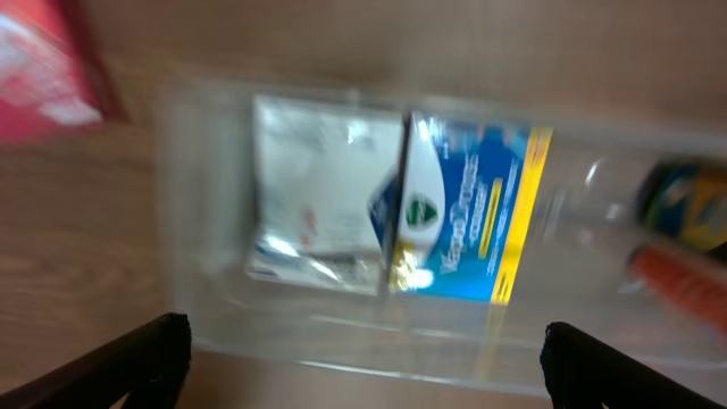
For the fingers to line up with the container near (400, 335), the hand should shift 0.03 m right.
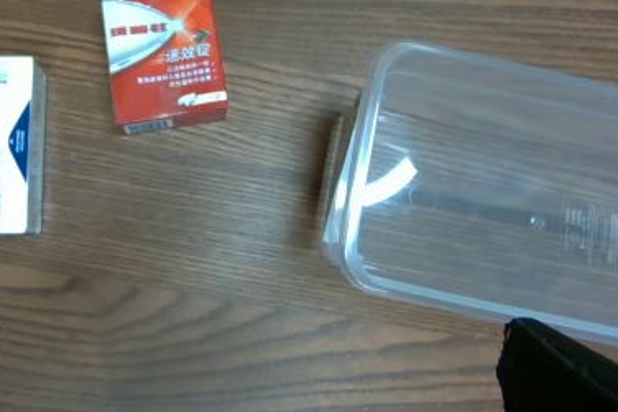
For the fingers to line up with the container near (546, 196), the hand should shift 0.21 m right.
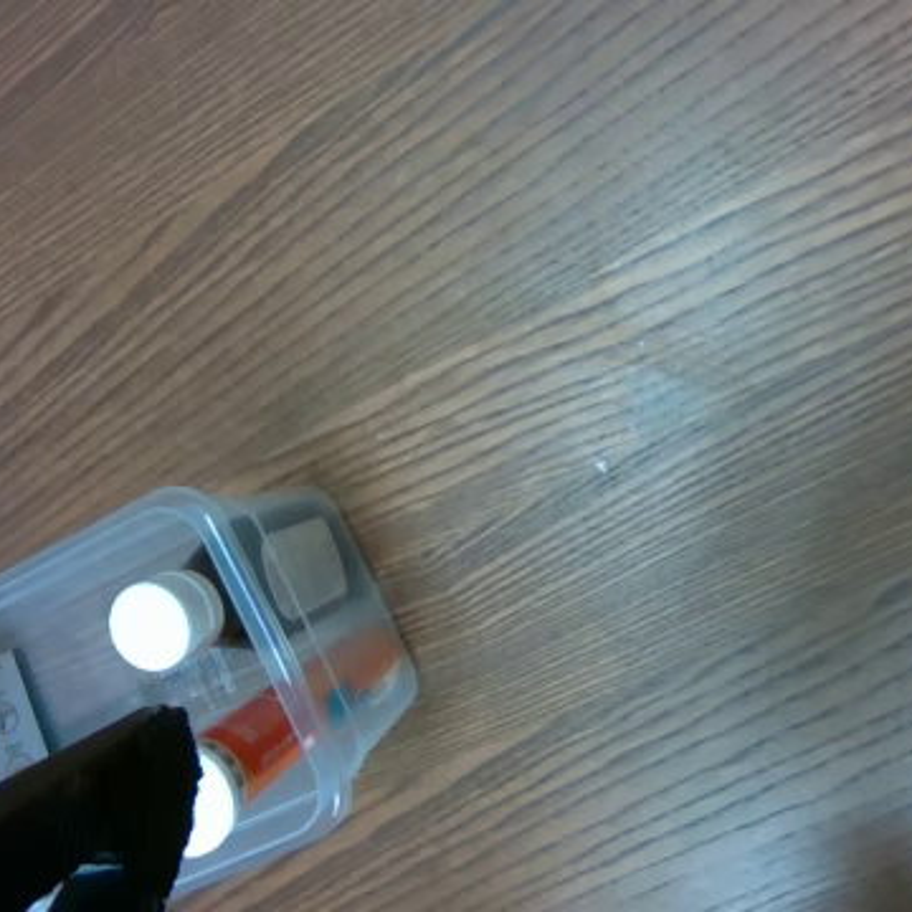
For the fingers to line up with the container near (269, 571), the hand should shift 0.11 m left.
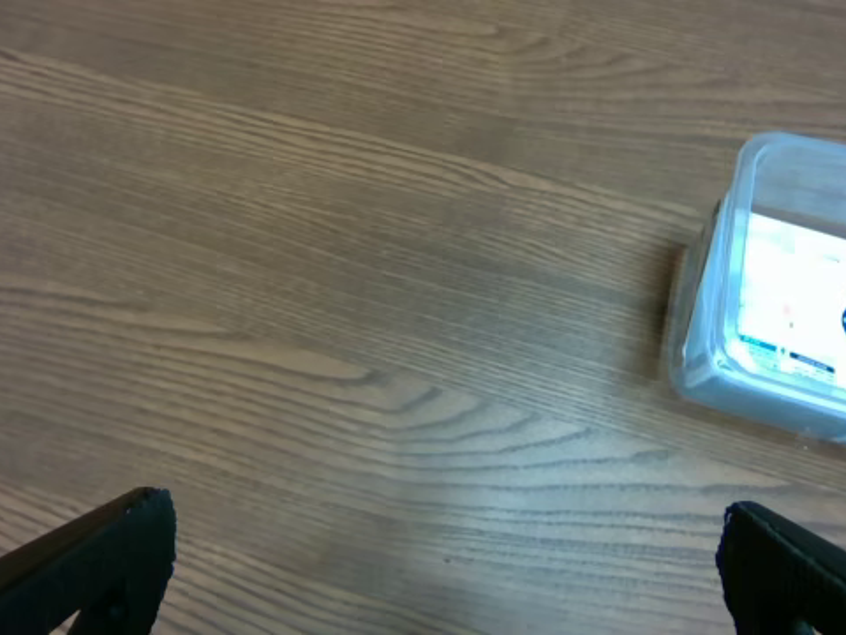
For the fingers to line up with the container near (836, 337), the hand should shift 0.22 m right.
